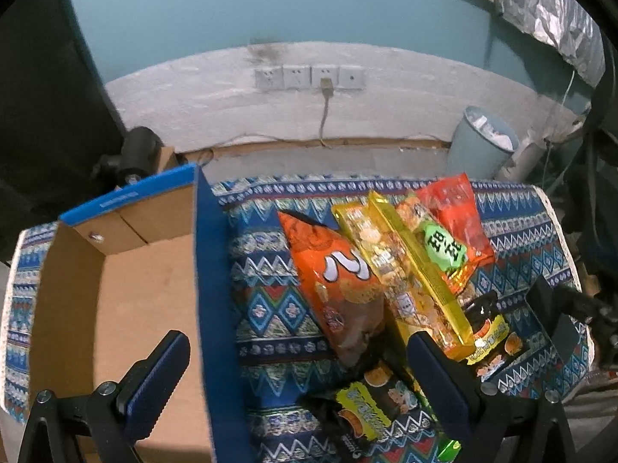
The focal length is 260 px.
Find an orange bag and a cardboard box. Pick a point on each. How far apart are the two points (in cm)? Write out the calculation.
Orange bag: at (339, 285), depth: about 23.3 cm
Cardboard box: at (137, 264), depth: about 32.9 cm
Gap across the image: about 26.7 cm
Depth gap = 32.9 - 23.3 = 9.6 cm
Total distance = sqrt(gap across the image^2 + depth gap^2) = sqrt(26.7^2 + 9.6^2) = 28.4 cm
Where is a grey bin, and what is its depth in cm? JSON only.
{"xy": [472, 154], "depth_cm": 68.8}
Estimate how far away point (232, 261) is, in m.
0.314
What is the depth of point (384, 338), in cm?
23.7
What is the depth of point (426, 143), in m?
0.921
